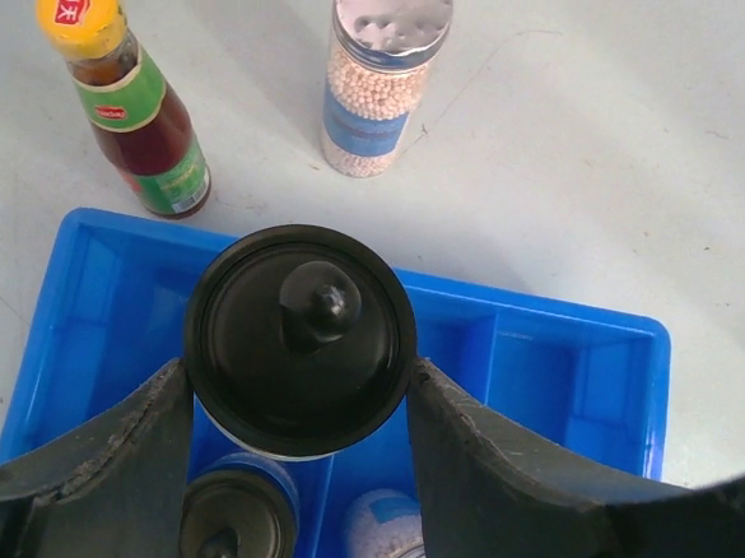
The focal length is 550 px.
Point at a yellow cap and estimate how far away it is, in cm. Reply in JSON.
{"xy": [82, 24], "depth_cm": 20.9}
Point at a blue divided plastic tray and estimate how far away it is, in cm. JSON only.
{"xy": [562, 362], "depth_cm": 37.9}
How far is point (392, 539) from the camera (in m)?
0.24
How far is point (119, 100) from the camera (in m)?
0.25
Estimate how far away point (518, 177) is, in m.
0.41
